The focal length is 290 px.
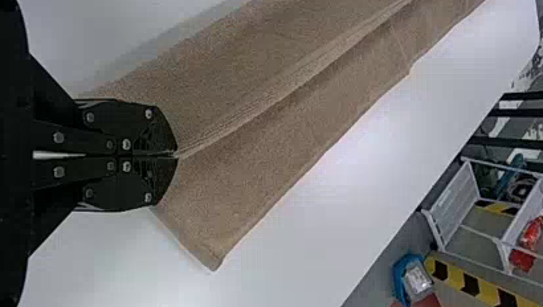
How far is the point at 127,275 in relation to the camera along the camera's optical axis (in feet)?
0.902

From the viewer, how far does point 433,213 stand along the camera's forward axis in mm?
1894

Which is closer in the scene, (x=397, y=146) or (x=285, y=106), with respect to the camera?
(x=285, y=106)

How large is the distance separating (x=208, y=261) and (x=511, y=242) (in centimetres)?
193.0

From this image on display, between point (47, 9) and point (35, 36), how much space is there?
22mm

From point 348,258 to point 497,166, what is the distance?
1.985 meters

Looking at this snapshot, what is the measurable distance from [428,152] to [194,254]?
414mm

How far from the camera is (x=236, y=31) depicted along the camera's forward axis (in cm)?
28.7

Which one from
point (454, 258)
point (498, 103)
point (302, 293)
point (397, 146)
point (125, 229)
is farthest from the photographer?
point (498, 103)

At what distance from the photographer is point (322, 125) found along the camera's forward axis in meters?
0.364

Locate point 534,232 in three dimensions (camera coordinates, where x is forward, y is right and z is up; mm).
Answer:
(1605, 1486, -446)

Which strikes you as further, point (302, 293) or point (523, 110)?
point (523, 110)

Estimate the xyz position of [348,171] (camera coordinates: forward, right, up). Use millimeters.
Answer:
(404, 109, -25)

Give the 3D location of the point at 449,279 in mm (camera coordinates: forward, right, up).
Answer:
(1880, 1179, -838)

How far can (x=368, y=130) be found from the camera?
41.4 centimetres

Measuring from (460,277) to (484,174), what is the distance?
3.223 ft

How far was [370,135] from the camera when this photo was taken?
416mm

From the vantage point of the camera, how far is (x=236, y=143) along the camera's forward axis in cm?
31.0

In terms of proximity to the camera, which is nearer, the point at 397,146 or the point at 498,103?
the point at 397,146

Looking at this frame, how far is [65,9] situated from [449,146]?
580 millimetres

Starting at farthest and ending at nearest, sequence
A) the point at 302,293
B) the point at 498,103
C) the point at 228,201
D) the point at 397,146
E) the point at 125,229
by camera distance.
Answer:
the point at 498,103
the point at 397,146
the point at 302,293
the point at 228,201
the point at 125,229

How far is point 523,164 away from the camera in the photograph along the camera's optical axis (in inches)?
89.36

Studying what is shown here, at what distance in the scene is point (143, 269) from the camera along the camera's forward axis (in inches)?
11.10
